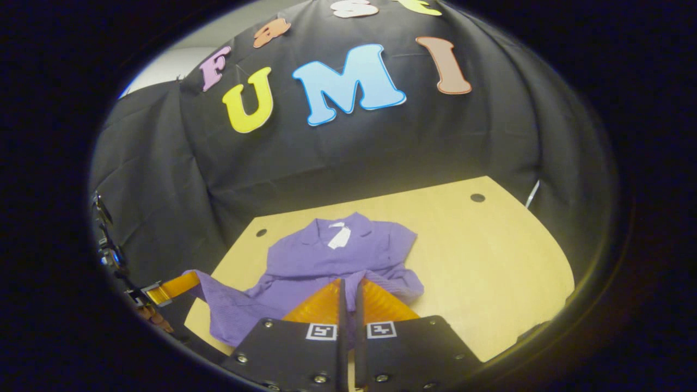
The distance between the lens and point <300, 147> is 61.2 centimetres.
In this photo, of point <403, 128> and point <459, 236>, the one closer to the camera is point <459, 236>.
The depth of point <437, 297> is 25.3 centimetres.
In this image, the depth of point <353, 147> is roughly 57.8 centimetres.
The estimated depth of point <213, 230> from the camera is 88.0 centimetres.
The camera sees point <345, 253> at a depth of 39.5 centimetres.
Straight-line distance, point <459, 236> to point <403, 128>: 40.9 centimetres.
